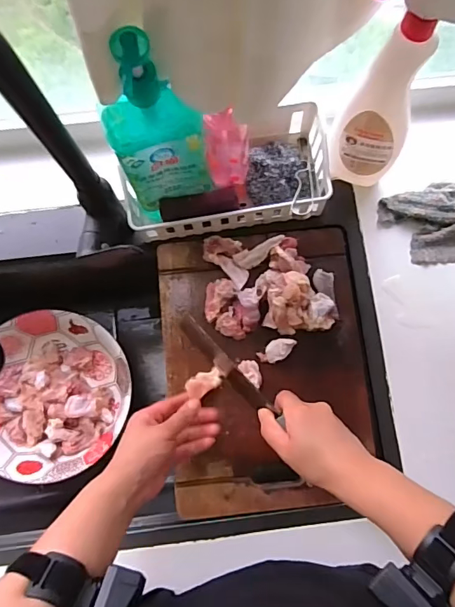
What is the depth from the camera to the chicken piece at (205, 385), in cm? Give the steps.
Edge pixels: (188, 394), (219, 371)
Actual span parallel to the image plane ≈ 5.0 cm
Span in pixels = √((219 - 188)² + (394 - 371)²) = 39 px
Focal length ≈ 450 px
Distance = focal length · actual span / span in pixels = 450 · 5.0 / 39 = 57.7 cm
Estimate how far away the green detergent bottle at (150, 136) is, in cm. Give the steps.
Edge pixels: (116, 29), (199, 194)
Actual span parallel to the image plane ≈ 20.3 cm
Span in pixels = √((199 - 116)² + (194 - 29)²) = 185 px
Distance = focal length · actual span / span in pixels = 450 · 20.3 / 185 = 49.4 cm
